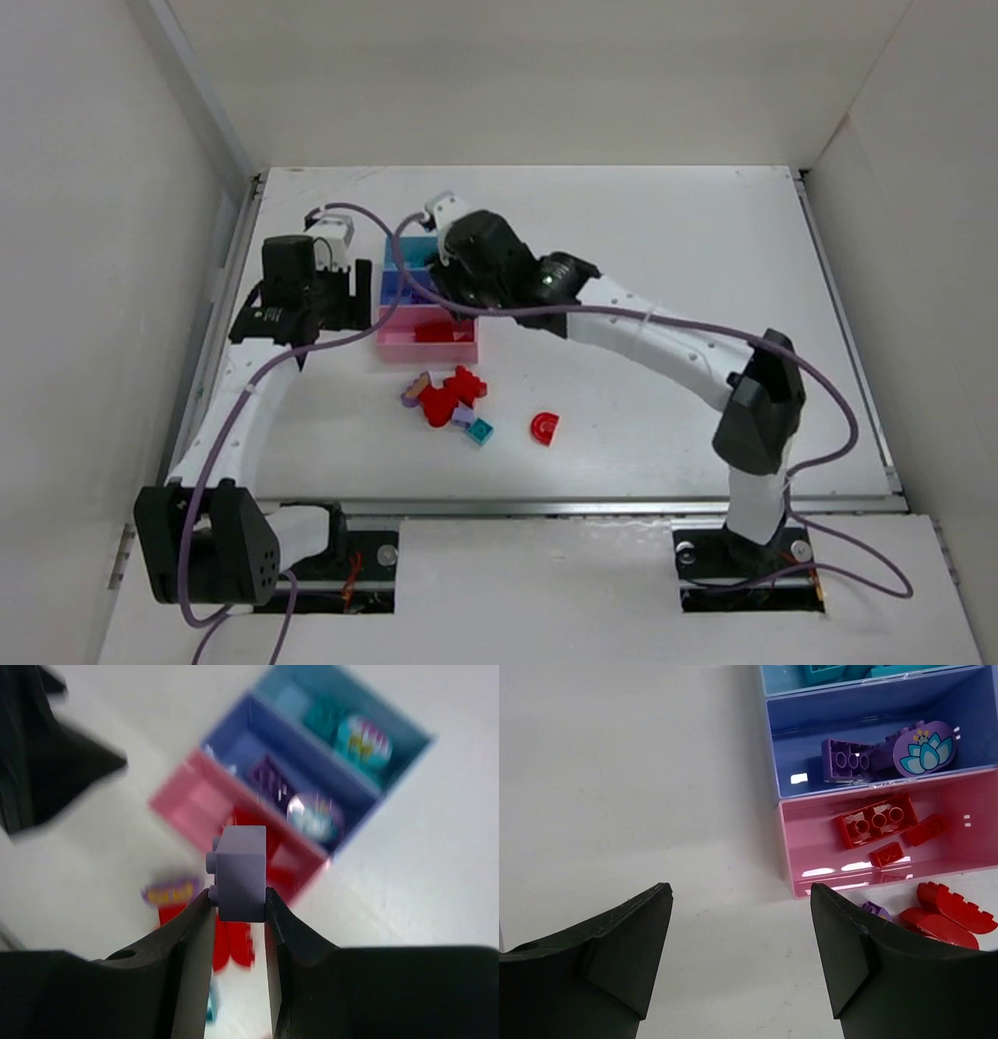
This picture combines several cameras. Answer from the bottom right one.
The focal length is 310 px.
[INFO] sensor-to-purple tray at (800, 735) distance: 28.4 centimetres
[INFO] estimated 3D distance, the purple tray at (800, 735) to point (714, 869): 15.0 centimetres
[INFO] Distance (point (863, 718), point (761, 906)): 20.0 centimetres
